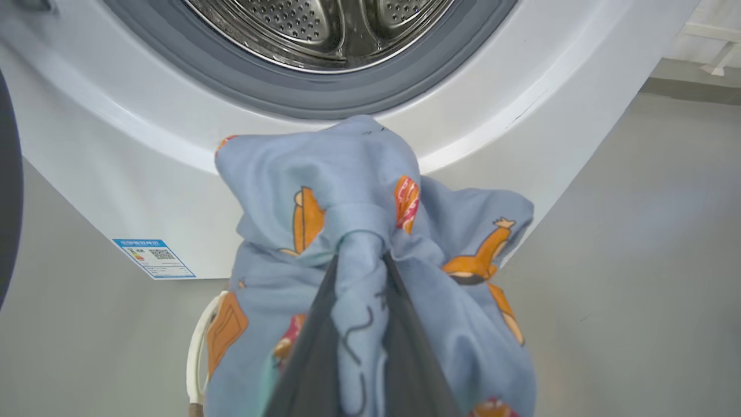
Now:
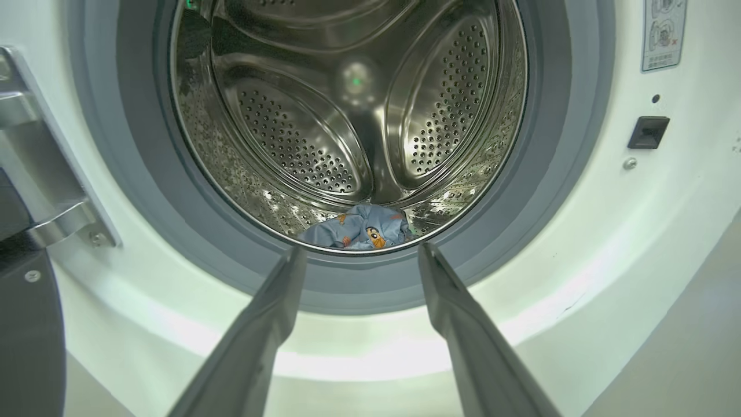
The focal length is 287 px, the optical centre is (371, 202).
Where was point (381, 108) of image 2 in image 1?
out of view
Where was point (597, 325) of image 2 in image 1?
[541, 141]
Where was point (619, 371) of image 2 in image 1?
[552, 196]
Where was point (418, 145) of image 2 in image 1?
out of view
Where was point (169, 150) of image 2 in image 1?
out of view
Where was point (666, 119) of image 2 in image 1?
out of view
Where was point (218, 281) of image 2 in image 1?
[169, 65]
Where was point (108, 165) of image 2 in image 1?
out of view
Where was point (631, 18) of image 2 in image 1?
out of view
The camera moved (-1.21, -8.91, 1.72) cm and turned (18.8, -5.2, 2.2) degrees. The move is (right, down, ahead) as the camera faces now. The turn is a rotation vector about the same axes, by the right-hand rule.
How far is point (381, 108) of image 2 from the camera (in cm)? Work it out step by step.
Same point in image 1: out of view, so can't triangulate
Estimated depth ≈ 48.4 cm
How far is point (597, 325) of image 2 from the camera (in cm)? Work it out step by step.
Same point in image 1: (541, 141)
Lens distortion: too large to triangulate
Estimated depth ≈ 25.4 cm
